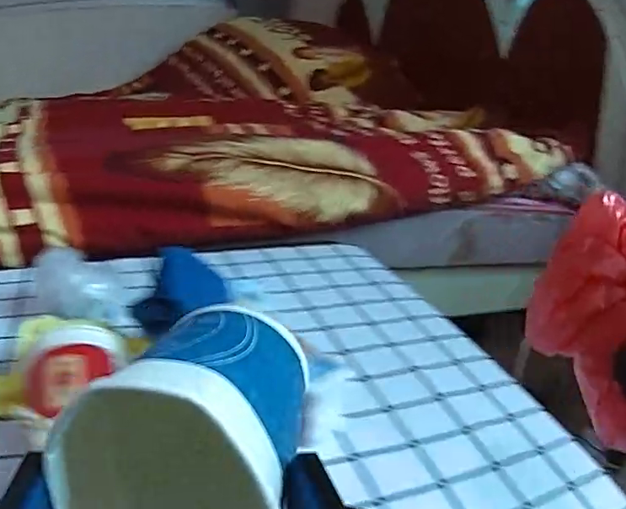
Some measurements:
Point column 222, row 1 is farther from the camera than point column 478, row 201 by 3.7 ft.
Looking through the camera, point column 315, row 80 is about 4.7 ft away.
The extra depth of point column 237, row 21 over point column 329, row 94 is 0.9 ft.
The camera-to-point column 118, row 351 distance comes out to 1.0 ft.
